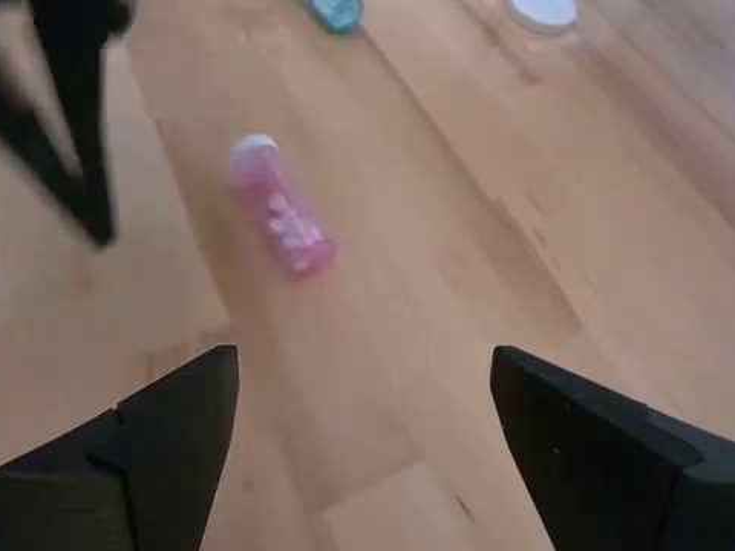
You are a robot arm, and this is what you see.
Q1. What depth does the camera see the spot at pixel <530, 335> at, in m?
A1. Looks like 0.217 m.

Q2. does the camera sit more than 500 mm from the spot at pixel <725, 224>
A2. no

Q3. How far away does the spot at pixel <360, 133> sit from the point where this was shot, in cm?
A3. Approximately 26.0 cm.

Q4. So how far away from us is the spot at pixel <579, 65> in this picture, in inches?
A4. Somewhere near 12.5 in.

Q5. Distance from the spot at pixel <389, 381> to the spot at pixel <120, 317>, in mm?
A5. Around 110 mm, point to point.

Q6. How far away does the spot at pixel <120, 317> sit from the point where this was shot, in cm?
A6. Depth: 19.0 cm.

